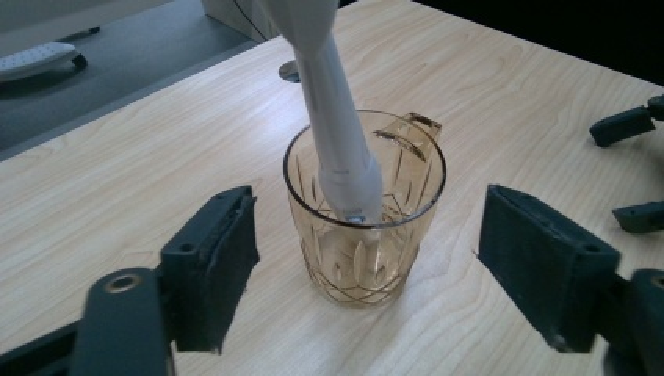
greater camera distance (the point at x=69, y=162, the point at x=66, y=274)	the point at x=69, y=162
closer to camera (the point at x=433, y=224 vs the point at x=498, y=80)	the point at x=433, y=224
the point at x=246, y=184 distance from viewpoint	28.7 cm
